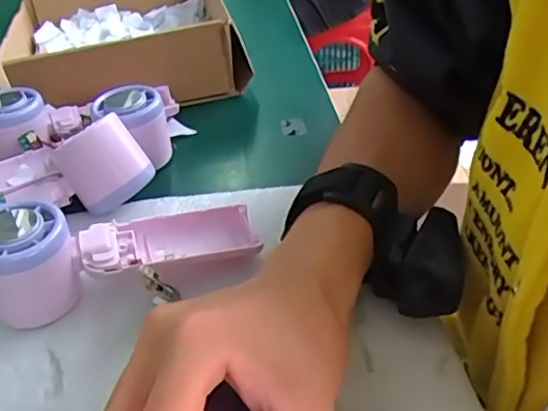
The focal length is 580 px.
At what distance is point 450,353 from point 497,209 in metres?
0.075

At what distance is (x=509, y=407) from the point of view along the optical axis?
284mm

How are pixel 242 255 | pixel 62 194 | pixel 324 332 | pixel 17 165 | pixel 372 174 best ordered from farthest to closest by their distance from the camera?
pixel 17 165
pixel 62 194
pixel 242 255
pixel 372 174
pixel 324 332

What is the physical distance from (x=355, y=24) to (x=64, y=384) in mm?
1346

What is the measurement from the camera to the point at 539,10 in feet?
0.818

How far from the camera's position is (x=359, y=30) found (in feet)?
4.915

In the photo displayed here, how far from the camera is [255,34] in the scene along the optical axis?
0.642 m

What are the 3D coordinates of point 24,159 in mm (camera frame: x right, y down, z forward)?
(-195, -36, 434)

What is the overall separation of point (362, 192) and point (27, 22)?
49.0 centimetres

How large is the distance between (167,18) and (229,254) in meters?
0.402

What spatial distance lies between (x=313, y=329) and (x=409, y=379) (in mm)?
78

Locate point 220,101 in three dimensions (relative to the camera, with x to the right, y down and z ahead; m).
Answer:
(-0.050, -0.097, 0.535)

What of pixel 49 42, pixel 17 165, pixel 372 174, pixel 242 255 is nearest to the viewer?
pixel 372 174

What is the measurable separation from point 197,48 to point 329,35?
1.033m

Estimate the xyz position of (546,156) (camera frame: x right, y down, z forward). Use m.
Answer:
(0.112, -0.021, 0.251)

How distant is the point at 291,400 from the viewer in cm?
21.1

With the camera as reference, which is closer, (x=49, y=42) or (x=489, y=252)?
(x=489, y=252)

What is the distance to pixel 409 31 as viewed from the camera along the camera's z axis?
339 mm

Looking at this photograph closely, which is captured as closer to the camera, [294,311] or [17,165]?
[294,311]

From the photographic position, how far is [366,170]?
1.033ft

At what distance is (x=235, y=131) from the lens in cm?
50.9

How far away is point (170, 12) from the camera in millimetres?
645

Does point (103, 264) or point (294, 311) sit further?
point (103, 264)
